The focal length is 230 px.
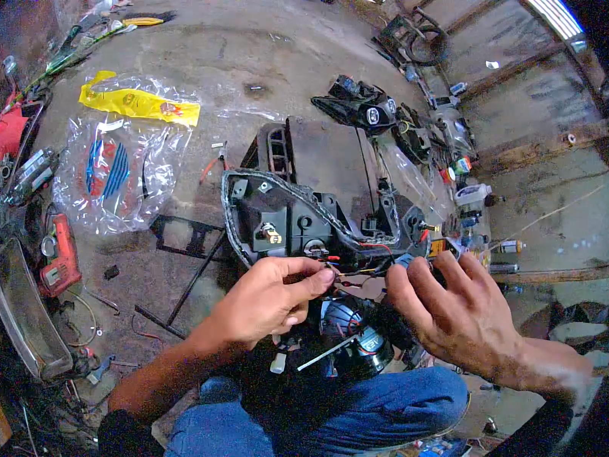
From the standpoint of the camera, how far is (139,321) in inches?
17.33

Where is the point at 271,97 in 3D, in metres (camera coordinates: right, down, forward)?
(-0.108, -0.466, 0.734)

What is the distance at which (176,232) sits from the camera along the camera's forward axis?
1.723 feet

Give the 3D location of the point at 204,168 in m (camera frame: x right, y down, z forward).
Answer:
(-0.272, -0.166, 0.588)

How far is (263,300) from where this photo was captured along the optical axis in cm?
19.1

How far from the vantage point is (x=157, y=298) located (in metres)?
0.48

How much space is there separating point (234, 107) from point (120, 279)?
2.028 ft

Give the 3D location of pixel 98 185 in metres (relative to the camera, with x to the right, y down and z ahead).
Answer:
(-0.512, -0.112, 0.409)

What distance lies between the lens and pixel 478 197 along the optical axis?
0.98 meters

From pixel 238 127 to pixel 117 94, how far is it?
0.41 m

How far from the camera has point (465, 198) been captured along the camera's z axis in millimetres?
1028

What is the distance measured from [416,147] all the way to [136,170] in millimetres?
1040

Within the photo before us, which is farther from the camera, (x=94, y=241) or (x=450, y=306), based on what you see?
(x=94, y=241)

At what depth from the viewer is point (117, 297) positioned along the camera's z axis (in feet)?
1.39

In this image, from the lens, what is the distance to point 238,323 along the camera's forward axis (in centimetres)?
17.8

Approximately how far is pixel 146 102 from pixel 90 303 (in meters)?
0.57

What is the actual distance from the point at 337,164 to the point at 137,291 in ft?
1.80

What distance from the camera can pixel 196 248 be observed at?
54.3 centimetres

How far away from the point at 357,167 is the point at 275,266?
11.47 inches
